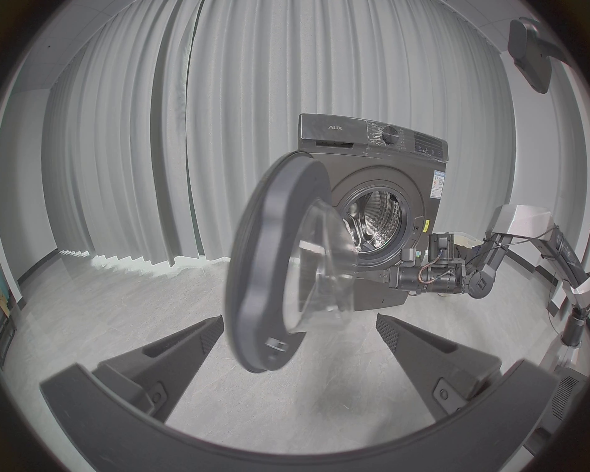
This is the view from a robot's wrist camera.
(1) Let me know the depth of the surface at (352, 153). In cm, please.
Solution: 46.6
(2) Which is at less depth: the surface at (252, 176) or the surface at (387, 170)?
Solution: surface at (387, 170)
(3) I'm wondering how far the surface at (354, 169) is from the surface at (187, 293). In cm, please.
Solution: 108.8
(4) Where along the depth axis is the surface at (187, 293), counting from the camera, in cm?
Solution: 85.8
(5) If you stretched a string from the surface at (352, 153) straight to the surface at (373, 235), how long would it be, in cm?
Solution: 43.1
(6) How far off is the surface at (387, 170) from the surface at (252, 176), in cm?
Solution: 75.8
